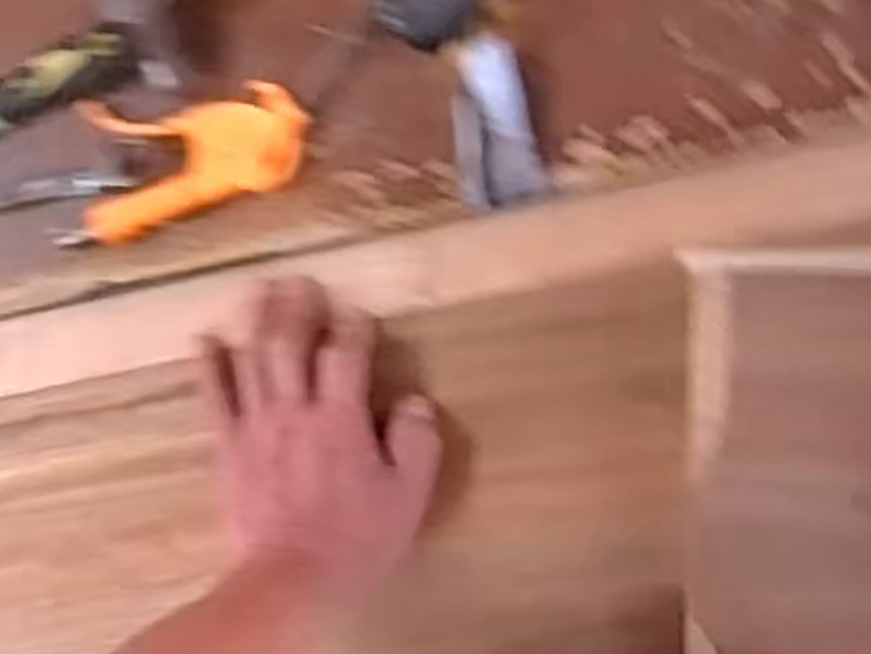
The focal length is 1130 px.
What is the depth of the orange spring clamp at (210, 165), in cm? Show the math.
Opposite edges: (72, 240), (310, 117)
True size: about 15.9 cm
Size in the image = sqrt((310 - 72)^2 + (240 - 117)^2) = 268 px
Depth = focal length * true size / size in the image = 1130 * 15.9 / 268 = 67.0 cm
